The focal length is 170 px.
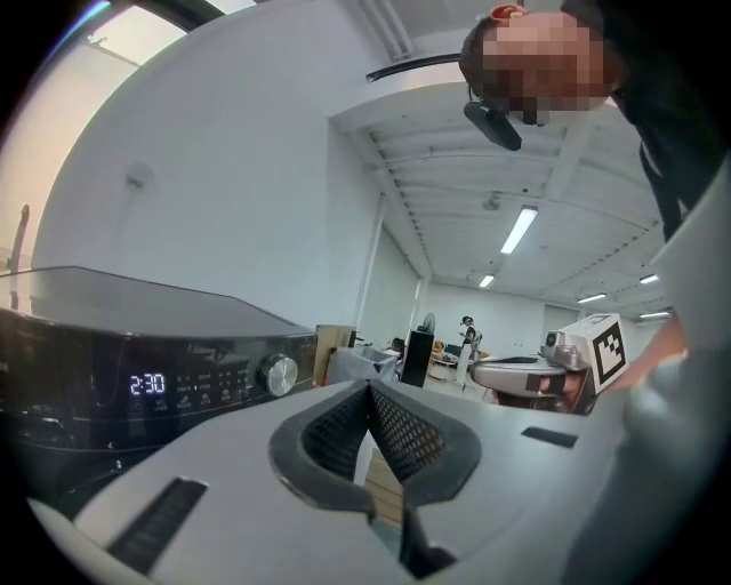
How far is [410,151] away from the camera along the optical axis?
1.54 m

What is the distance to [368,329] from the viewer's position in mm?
2765

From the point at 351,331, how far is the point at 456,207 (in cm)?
230.3

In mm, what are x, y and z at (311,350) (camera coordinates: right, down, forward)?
(-110, 117, 337)

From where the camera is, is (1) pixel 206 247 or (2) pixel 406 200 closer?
(1) pixel 206 247

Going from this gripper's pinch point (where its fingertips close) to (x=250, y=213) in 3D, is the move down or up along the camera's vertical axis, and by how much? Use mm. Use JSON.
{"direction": "up", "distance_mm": 509}

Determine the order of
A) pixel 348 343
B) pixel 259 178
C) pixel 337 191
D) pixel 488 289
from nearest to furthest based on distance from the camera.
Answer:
pixel 259 178 < pixel 337 191 < pixel 348 343 < pixel 488 289

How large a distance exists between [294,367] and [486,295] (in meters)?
6.21

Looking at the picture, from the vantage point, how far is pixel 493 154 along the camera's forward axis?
3.934ft

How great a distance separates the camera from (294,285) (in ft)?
3.89

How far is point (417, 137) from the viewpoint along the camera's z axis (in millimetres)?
1340

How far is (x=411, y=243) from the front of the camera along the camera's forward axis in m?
3.41

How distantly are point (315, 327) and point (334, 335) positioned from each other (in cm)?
24.5

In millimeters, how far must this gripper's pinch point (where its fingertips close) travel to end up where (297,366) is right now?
252

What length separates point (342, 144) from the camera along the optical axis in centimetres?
130.0

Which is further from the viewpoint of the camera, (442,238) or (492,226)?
(442,238)

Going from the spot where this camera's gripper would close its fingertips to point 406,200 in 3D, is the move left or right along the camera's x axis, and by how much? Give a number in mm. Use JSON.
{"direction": "right", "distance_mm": 629}

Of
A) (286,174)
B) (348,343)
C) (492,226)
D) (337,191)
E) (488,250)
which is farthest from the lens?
(488,250)

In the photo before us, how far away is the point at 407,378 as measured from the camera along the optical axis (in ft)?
8.30

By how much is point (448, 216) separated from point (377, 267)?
145.3 cm

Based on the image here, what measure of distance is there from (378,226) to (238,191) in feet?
5.44

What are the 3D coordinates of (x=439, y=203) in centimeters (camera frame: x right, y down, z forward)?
(111.3, -134.2, 228.7)

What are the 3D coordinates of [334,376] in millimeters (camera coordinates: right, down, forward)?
(-285, 776, 1507)

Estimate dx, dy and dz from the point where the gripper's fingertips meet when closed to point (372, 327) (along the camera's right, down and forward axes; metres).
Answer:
(0.135, 0.524, 2.798)

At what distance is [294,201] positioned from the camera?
1.05m

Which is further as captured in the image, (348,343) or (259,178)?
(348,343)

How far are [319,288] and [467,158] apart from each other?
202.1 cm
